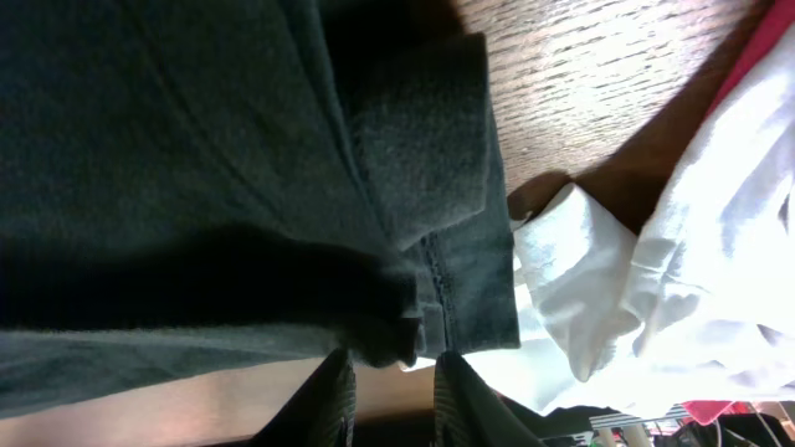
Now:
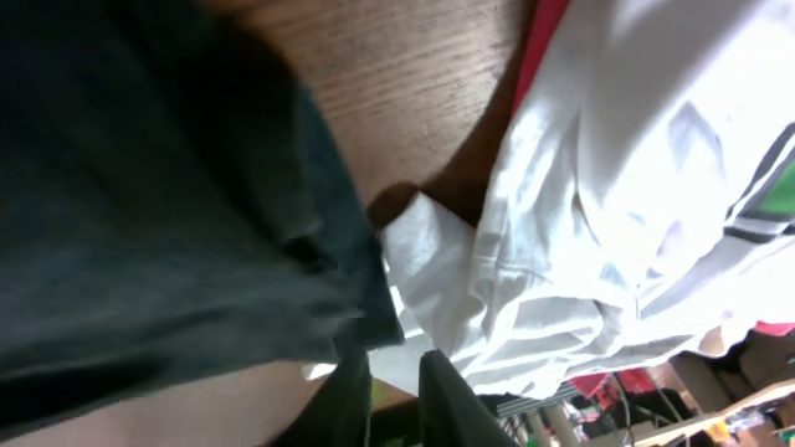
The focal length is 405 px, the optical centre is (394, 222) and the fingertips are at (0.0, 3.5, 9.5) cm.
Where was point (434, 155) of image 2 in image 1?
[602, 141]
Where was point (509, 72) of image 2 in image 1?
[734, 37]
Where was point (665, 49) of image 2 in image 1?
out of view
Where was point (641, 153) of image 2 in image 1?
out of view
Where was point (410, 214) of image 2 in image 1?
[559, 208]
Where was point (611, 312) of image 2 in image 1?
[782, 342]
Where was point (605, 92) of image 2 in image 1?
out of view
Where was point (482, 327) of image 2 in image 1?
[634, 347]
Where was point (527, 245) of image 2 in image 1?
[706, 256]
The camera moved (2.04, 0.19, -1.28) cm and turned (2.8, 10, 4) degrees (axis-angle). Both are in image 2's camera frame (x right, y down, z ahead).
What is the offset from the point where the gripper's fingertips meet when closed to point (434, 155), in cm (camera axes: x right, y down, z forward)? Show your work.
In image 1: (602, 141)
Lens distortion: small
Without the rotation = (602, 141) rotated by (-2.8, -10, -4) degrees = (513, 155)
Shift in x = 513 - 434 = 79 px
Pixels from centre = 513 - 394 = 119 px
Depth = (focal length × move right - pixels from centre × move ahead) / shift = (405 × 2.04 - 119 × (-1.28)) / 79 = (826.2 - (-152.32)) / 79 = 978.52 / 79 = 12.4 cm
Right of the camera = (x - centre x) × depth / focal length = (434 - 394) × 12.4 / 405 = 1.2 cm
Down from the camera = (y - centre y) × depth / focal length = (155 - 222) × 12.4 / 405 = -2.1 cm
Offset = (right, down, depth) - fingertips = (1.2, -2.1, 12.4) - (0.0, 3.5, 9.5) = (1.2, -5.6, 2.9) cm
Between the fingers? no
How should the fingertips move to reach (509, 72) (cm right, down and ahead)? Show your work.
In image 1: (734, 37)
Lens distortion: small
Without the rotation = (734, 37) rotated by (-2.8, -10, -4) degrees = (612, 62)
Shift in x = 612 - 509 = 103 px
Pixels from centre = 612 - 394 = 218 px
Depth = (focal length × move right - pixels from centre × move ahead) / shift = (405 × 2.04 - 218 × (-1.28)) / 103 = (826.2 - (-279.04)) / 103 = 1105.24 / 103 = 10.7 cm
Right of the camera = (x - centre x) × depth / focal length = (509 - 394) × 10.7 / 405 = 3.0 cm
Down from the camera = (y - centre y) × depth / focal length = (72 - 222) × 10.7 / 405 = -4.0 cm
Offset = (right, down, depth) - fingertips = (3.0, -4.0, 10.7) - (0.0, 3.5, 9.5) = (3.0, -7.5, 1.2) cm
Between the fingers? no
